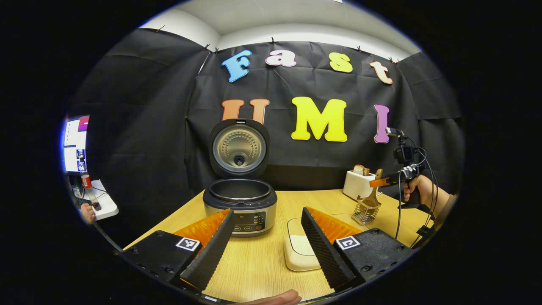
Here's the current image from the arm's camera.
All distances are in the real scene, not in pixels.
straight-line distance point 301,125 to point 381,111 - 21.8 in
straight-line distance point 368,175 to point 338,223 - 25.5 in
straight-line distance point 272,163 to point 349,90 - 28.2 in
